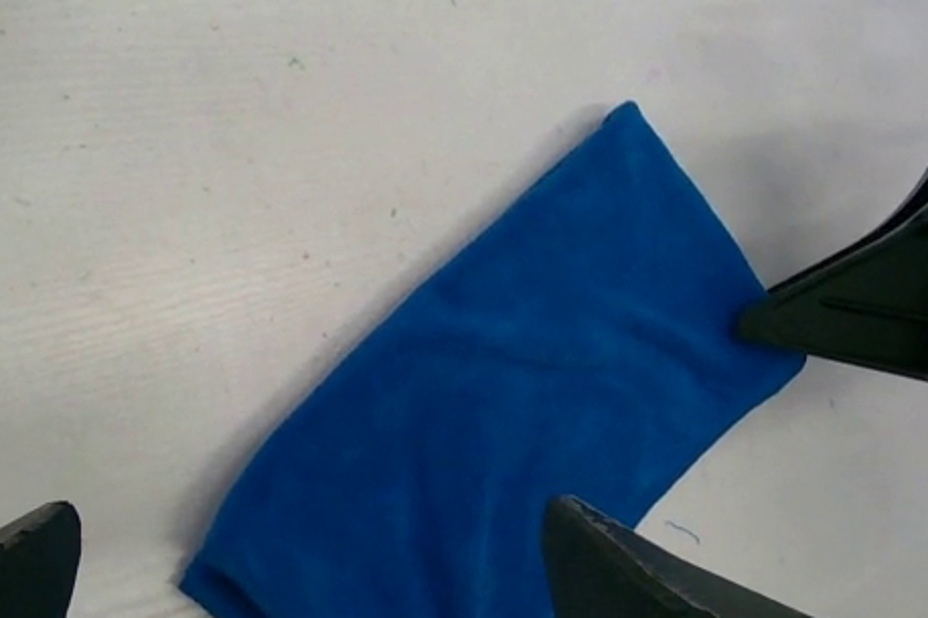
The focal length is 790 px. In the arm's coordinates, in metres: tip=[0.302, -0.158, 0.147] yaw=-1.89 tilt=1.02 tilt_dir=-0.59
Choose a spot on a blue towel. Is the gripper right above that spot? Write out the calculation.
Blue towel: pixel (566, 361)
Where the gripper would land: (165, 491)
Gap right in the picture ≈ 0.162 m
Gap up in the picture ≈ 0.054 m
Picture right, in the arm's axes = (cos(yaw), sin(yaw)) = (cos(-1.89), sin(-1.89)) = (-0.314, -0.949)
Picture up, in the arm's axes = (-sin(yaw), cos(yaw)) = (0.949, -0.314)
Move = gap right · picture right + gap up · picture up = 0.162 · (-0.314, -0.949) + 0.054 · (0.949, -0.314) = (0.000, -0.171) m
Target = tip + move = (0.302, -0.158) + (0.000, -0.171) = (0.302, -0.329) m
Distance to move = √(0.000² + (-0.171)²) = 0.171 m
Lined up (within 0.02 m)? 0.171 ≥ 0.02, so no
